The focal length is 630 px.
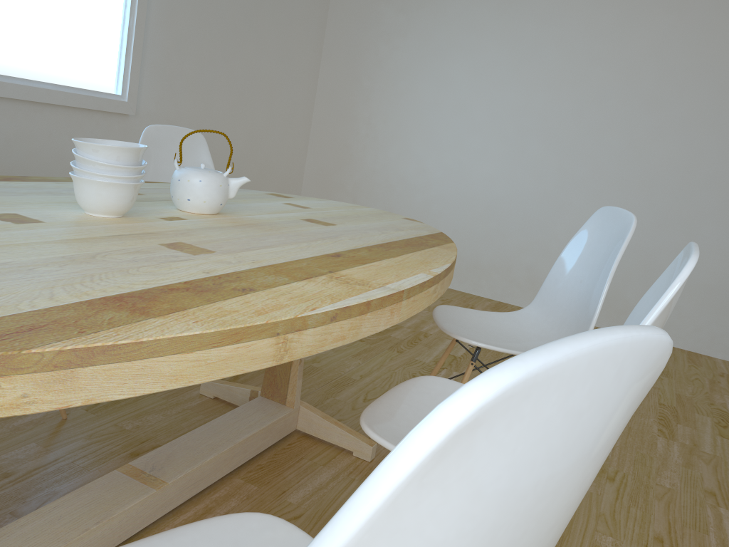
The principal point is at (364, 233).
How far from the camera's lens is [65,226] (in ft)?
3.90

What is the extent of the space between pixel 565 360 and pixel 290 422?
1.83 m

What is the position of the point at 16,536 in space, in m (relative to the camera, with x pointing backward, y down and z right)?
(-1.25, 0.60, -0.69)

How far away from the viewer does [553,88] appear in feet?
13.9

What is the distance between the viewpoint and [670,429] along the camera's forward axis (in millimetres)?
2632

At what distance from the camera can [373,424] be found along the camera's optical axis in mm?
1145

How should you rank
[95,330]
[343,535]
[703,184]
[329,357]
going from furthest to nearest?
1. [703,184]
2. [329,357]
3. [95,330]
4. [343,535]

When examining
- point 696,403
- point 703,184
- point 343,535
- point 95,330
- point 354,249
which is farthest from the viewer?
point 703,184

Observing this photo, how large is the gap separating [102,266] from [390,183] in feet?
12.9

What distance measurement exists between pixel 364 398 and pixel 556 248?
2346 millimetres

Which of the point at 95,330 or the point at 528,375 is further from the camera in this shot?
the point at 95,330

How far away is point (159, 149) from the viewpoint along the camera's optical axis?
8.55 feet

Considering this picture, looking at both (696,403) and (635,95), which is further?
(635,95)

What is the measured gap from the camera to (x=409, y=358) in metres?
2.97

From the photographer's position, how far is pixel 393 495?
10.1 inches

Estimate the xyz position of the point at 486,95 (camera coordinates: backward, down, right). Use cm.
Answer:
(-444, -97, 86)

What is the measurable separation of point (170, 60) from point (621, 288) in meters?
3.14

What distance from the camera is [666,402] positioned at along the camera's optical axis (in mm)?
2967

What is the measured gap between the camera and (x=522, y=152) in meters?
4.36

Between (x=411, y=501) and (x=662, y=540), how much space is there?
1.90 m

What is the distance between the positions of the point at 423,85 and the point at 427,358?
2347mm

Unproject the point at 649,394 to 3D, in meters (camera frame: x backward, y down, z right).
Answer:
(-3.03, 0.77, 1.37)

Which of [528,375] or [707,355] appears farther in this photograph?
[707,355]
